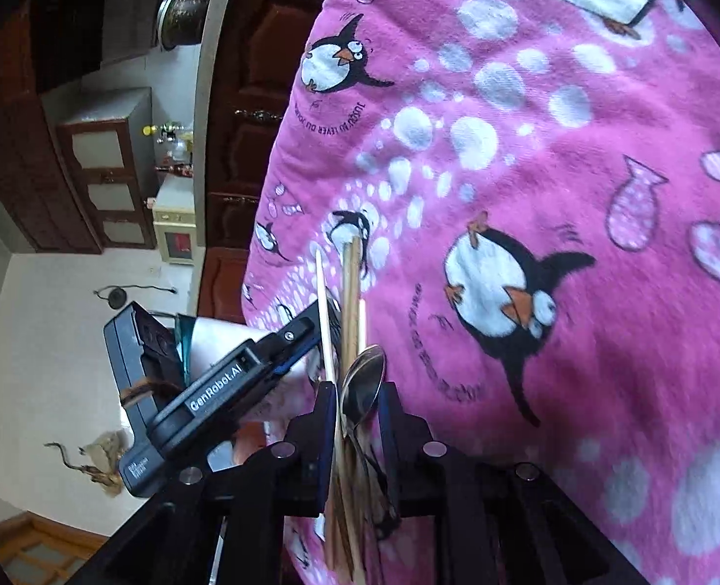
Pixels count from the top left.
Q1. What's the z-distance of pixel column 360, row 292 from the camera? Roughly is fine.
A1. approx. 168 millimetres

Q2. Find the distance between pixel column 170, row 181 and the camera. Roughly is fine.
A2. approx. 1342 millimetres

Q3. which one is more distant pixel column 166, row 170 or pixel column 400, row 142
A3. pixel column 166, row 170

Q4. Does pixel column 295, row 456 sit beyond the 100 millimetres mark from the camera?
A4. no

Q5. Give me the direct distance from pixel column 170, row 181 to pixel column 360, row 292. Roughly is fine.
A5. approx. 1681 millimetres

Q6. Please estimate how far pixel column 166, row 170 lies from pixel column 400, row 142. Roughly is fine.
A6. approx. 1504 millimetres

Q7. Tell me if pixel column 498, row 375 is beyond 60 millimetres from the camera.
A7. yes

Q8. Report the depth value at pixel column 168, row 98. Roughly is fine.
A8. approx. 1022 millimetres

